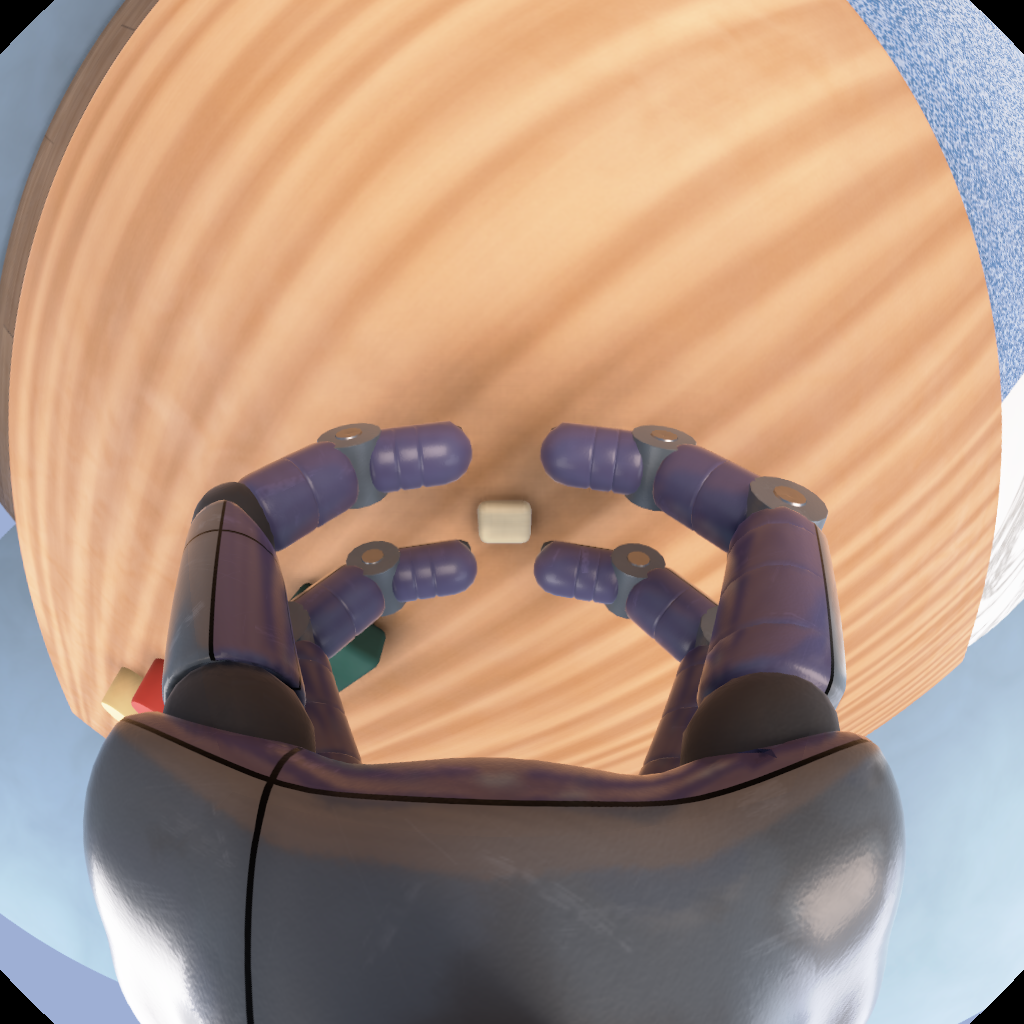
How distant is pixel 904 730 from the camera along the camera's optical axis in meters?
0.713

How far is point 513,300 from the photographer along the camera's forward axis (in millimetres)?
127

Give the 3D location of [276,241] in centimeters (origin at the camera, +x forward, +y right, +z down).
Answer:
(11.0, -8.5, -9.7)

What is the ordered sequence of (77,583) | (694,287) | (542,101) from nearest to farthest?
(542,101)
(694,287)
(77,583)

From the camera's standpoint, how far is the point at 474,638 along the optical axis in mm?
219

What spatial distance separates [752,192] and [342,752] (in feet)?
0.693

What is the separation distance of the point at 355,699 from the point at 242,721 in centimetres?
26.3

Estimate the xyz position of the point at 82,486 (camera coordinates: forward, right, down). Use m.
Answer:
(0.162, -0.275, -0.016)

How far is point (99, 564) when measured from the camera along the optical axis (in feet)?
0.651

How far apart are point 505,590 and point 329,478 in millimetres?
119

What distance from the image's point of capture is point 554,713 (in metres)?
0.267

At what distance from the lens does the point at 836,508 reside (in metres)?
0.173

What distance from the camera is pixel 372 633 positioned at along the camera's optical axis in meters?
0.205

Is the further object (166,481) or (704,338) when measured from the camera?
(166,481)

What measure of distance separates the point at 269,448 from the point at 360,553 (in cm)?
6.9

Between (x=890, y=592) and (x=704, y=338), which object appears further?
(x=890, y=592)

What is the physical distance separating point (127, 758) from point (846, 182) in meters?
0.240

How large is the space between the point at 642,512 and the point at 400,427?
0.110 m

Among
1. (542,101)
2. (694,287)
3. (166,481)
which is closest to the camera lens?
(542,101)

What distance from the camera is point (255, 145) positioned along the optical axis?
0.283ft

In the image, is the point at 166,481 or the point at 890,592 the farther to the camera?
the point at 890,592

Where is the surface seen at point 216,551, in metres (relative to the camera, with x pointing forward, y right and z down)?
(0.060, -0.052, 0.007)

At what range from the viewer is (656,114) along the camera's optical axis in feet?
0.284
